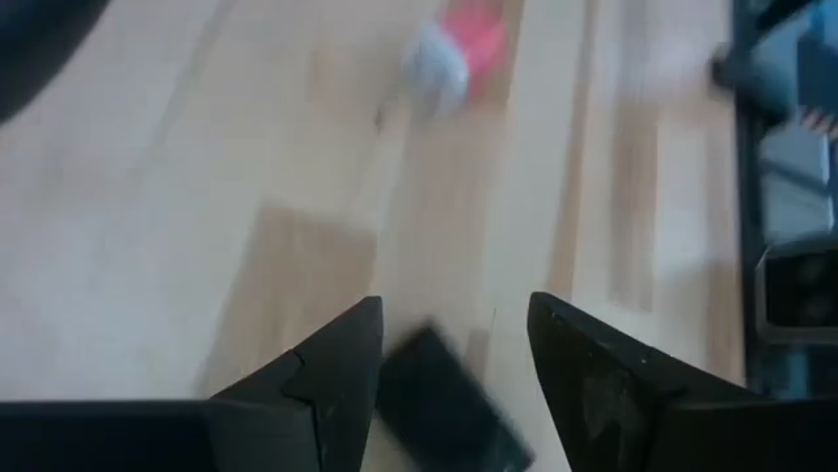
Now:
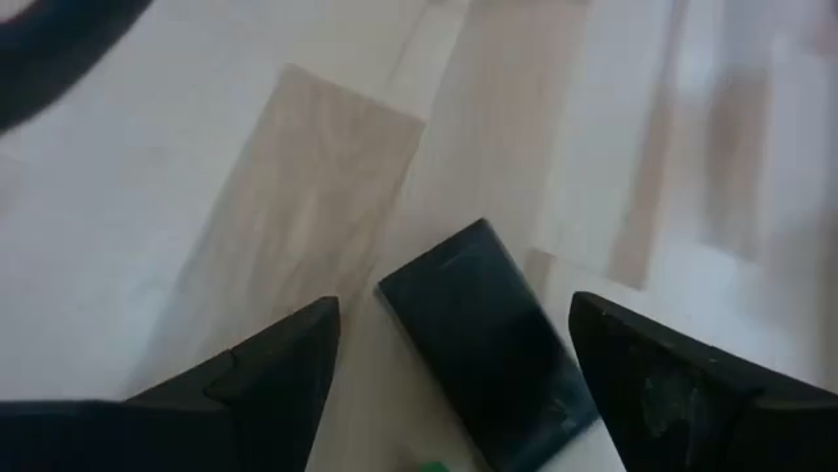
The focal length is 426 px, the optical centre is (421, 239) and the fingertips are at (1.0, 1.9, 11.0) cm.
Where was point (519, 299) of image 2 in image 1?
[462, 384]
